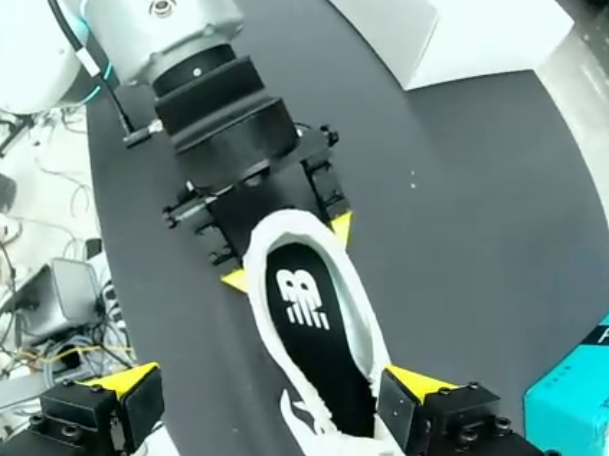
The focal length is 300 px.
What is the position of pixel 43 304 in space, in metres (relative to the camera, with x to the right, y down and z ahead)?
(-0.827, 0.220, 0.687)

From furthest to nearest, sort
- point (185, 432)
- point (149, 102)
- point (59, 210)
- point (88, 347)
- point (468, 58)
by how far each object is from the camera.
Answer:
point (59, 210), point (88, 347), point (149, 102), point (468, 58), point (185, 432)

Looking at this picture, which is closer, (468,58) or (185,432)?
(185,432)

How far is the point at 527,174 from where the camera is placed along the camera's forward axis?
323 mm

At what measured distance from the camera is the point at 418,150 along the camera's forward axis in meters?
0.324

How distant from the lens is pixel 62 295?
710 mm

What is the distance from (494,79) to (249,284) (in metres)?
0.447

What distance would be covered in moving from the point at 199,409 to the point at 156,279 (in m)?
0.147

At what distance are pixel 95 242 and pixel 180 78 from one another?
3.859 feet

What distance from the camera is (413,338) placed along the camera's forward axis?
28.2 centimetres

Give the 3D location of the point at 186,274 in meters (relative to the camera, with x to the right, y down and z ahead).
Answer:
(-0.121, 0.046, 0.294)

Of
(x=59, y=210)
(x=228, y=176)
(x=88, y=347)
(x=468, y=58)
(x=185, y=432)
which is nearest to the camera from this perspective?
(x=228, y=176)

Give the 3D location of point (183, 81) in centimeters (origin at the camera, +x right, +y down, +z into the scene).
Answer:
(-6.8, -8.9, 15.6)

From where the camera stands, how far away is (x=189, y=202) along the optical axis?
0.218m

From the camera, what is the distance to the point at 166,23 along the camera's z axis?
13.4 centimetres

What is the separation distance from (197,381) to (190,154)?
0.782 feet

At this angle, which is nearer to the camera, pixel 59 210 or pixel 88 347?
pixel 88 347

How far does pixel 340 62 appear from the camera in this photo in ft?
1.147

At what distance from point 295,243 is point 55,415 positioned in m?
0.213

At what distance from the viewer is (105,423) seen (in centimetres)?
5.6

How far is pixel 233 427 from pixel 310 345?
0.133 metres

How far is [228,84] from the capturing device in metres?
0.159

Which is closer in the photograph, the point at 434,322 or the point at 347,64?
the point at 434,322
